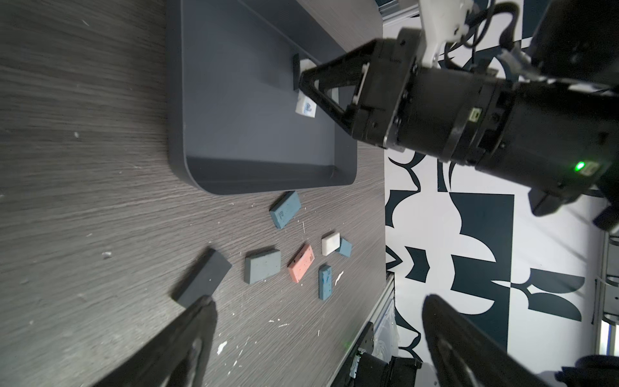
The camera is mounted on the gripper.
> Which side should the gripper move toward to increase its distance from the blue eraser at x=287, y=207?
[1] right
[2] left
1
> Does the dark grey eraser at x=211, y=268 have to shift right or left so it's in the horizontal middle of the photo?
[1] left
[2] right
2
> Does steering the gripper right carry it away from the white eraser at x=329, y=241?
[1] No
[2] Yes
1
> Considering only the image's vertical axis, to reach the blue eraser at x=287, y=207, which way does the dark grey eraser at x=211, y=268 need to move?
[1] up
[2] down
1
> Against the dark grey eraser at x=211, y=268, is the white eraser at x=329, y=241 nearer to or farther from the camera? Select closer or farther.
[1] farther
[2] closer
1
